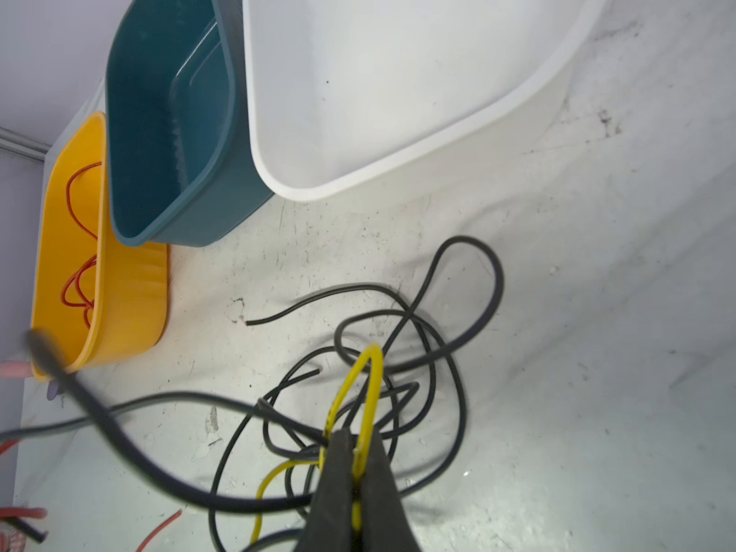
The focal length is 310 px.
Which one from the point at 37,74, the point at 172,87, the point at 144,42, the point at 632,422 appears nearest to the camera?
the point at 632,422

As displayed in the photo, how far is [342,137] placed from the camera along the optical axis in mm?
217

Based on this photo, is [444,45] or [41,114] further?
[41,114]

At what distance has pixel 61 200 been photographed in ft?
1.173

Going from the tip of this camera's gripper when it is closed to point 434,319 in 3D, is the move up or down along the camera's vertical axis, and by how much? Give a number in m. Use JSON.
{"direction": "up", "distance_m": 0.026}

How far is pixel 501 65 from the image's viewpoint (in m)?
0.170

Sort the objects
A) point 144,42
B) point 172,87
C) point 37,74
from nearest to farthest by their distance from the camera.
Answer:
point 144,42 < point 172,87 < point 37,74

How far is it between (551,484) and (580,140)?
0.147 metres

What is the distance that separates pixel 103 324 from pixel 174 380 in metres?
0.077

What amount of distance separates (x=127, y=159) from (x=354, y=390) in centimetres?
28.5

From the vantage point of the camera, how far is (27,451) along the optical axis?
0.453 meters

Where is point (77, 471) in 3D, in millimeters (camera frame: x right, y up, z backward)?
(-351, -220, -362)

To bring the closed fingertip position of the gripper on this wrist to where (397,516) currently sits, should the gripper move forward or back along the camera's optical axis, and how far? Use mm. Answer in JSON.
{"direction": "back", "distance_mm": 32}

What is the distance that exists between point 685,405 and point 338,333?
16.0 centimetres

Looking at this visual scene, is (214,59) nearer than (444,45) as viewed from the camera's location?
No

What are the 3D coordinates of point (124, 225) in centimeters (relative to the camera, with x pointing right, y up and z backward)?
(-20.2, 4.0, -24.6)

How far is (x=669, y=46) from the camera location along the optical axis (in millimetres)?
138

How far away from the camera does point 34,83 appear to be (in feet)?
1.647

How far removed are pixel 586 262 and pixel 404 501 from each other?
145 mm

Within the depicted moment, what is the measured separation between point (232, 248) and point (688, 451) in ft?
0.957

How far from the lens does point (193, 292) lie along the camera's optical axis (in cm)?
28.7

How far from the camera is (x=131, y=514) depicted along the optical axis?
0.295 m

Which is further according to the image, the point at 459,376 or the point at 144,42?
the point at 144,42

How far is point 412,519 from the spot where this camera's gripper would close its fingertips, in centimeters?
10.6

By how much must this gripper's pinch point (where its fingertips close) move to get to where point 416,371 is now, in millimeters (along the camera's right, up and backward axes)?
(32, -2, -80)

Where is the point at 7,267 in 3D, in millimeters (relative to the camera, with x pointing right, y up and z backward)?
(-669, 14, -540)

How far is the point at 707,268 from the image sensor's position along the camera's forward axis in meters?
0.126
